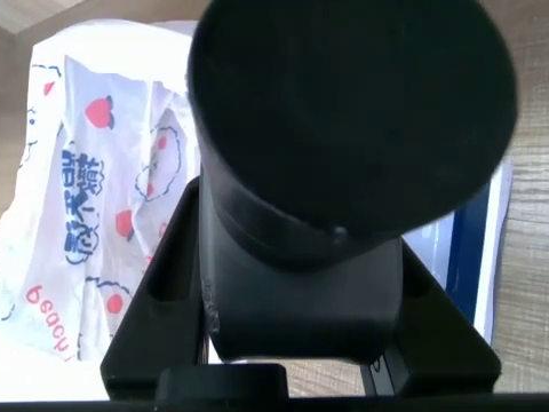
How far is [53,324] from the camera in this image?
31.6 centimetres

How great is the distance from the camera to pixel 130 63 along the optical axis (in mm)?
301

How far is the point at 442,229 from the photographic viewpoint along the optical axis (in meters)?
0.159

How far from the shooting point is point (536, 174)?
19.9cm

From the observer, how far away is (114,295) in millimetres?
329

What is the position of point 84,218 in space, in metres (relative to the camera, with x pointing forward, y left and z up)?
(0.328, 0.174, -0.011)

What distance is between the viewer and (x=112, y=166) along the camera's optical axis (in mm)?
339

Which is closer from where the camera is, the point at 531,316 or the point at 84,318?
the point at 531,316

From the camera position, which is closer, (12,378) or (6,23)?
(12,378)

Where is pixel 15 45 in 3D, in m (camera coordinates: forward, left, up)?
(0.616, 0.457, 0.285)

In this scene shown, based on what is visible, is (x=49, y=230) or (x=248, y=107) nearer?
(x=248, y=107)

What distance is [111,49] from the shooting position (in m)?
0.277

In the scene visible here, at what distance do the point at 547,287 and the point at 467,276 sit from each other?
0.218 feet

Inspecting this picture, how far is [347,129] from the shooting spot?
0.046 m

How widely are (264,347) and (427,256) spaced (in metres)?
0.110

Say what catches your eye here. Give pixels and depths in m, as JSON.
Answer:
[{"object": "white shopping bag", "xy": [90, 229], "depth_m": 0.331}, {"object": "scanner", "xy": [468, 247], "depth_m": 0.152}]

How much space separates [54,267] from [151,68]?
0.196 metres

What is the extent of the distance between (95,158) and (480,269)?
1.025 ft
